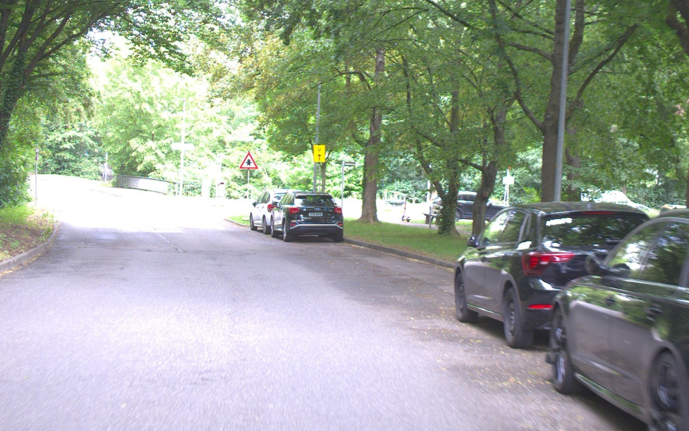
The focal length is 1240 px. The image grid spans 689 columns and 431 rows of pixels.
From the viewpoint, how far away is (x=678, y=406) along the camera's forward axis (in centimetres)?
649

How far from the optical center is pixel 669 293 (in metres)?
7.13

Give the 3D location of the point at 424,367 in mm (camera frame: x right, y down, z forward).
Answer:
(709, 1336, 10954)

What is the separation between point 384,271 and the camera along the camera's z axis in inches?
941

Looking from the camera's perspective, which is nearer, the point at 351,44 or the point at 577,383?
the point at 577,383

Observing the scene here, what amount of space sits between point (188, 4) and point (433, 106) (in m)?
9.93

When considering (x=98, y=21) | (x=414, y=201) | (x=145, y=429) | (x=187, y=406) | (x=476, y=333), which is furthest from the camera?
(x=414, y=201)

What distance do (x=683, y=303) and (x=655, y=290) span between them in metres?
0.74

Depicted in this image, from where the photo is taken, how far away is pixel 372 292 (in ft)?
62.5

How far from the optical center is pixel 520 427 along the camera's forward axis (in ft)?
26.8

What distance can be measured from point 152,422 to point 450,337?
18.9 ft

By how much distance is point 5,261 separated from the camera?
22.8 meters

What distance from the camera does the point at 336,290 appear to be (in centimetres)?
1954

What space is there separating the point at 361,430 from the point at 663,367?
7.19 feet

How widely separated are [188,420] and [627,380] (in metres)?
2.89

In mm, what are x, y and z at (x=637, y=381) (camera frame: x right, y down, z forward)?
(1760, 987, 7426)

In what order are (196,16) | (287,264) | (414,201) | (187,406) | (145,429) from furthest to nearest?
(414,201) → (196,16) → (287,264) → (187,406) → (145,429)

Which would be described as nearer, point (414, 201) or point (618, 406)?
point (618, 406)

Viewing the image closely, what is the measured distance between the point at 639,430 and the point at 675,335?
1661 millimetres

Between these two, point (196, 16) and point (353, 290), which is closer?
point (353, 290)

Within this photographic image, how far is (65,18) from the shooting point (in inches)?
1281

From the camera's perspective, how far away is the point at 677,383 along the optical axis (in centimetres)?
660

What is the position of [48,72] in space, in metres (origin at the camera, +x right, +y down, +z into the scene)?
(-8.20, -3.94, 34.20)
